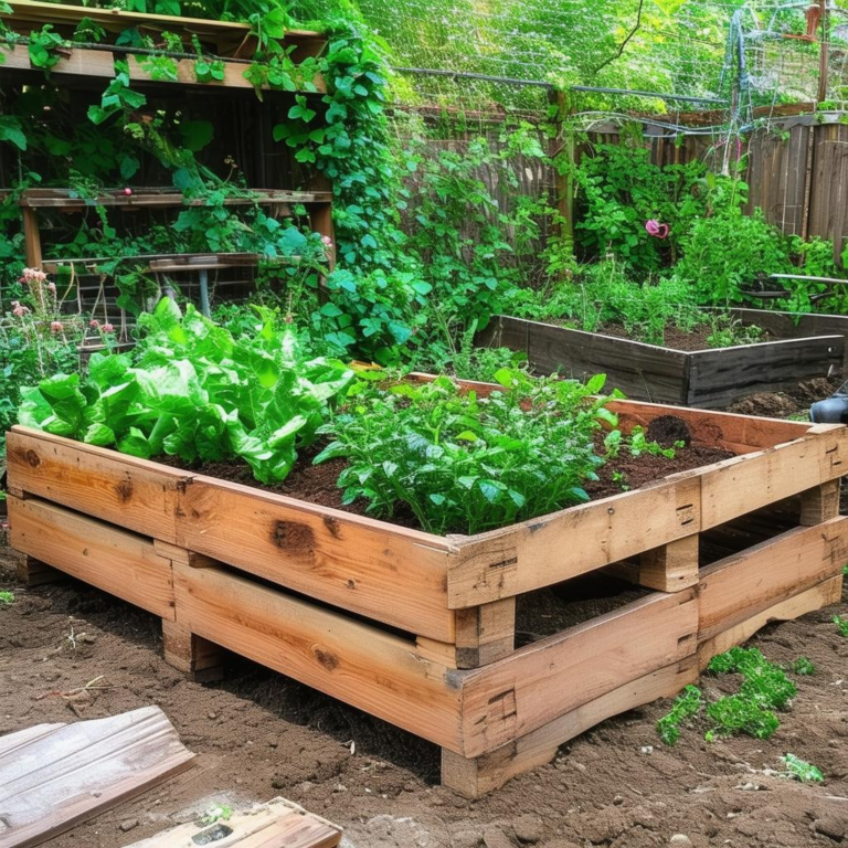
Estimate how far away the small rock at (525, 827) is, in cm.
213.3
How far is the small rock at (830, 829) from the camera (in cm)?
210.9
